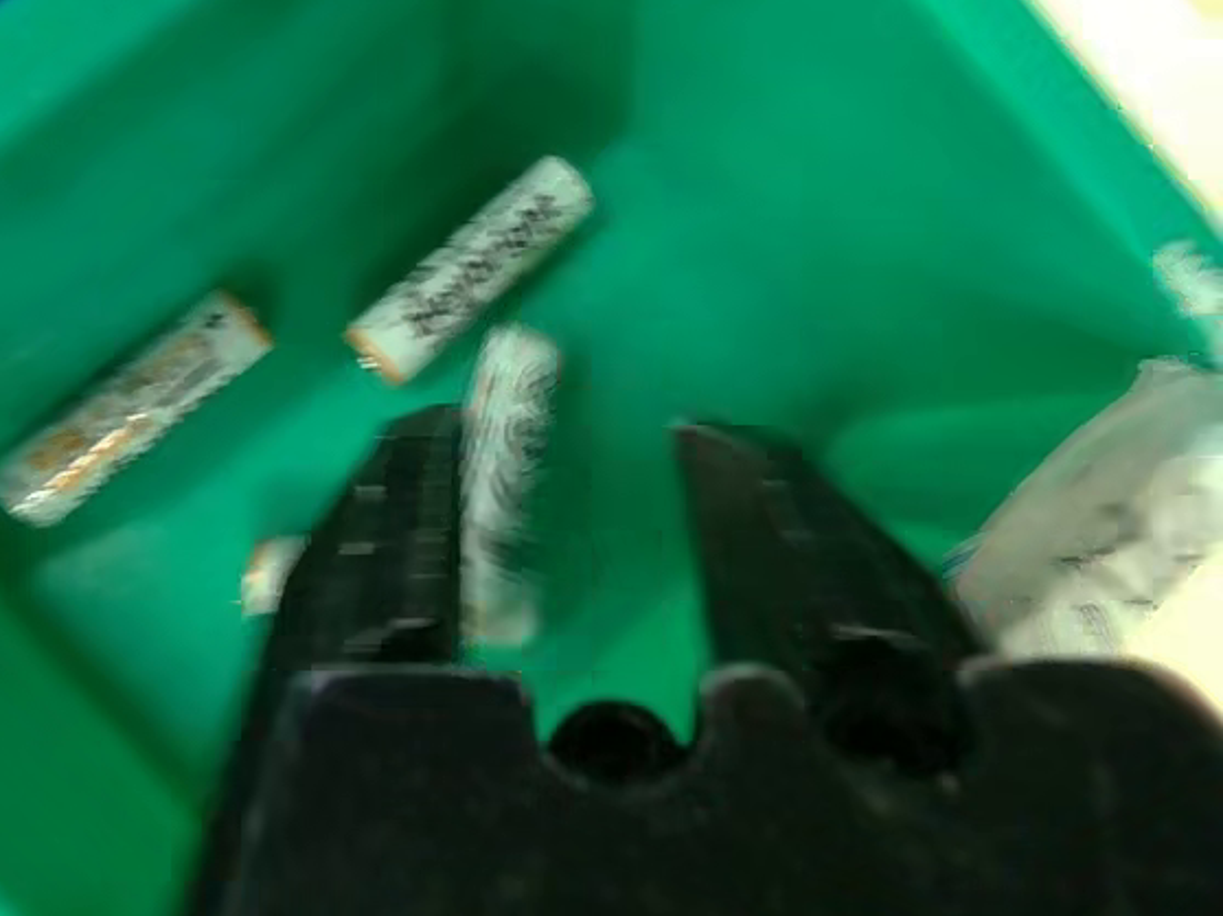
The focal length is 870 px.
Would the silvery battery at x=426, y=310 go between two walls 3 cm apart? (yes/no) Yes.
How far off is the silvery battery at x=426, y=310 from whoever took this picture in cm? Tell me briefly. The distance from the camera to the silvery battery at x=426, y=310 is 14.5 cm.
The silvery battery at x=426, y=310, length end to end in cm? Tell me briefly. The overall length of the silvery battery at x=426, y=310 works out to 5.0 cm.
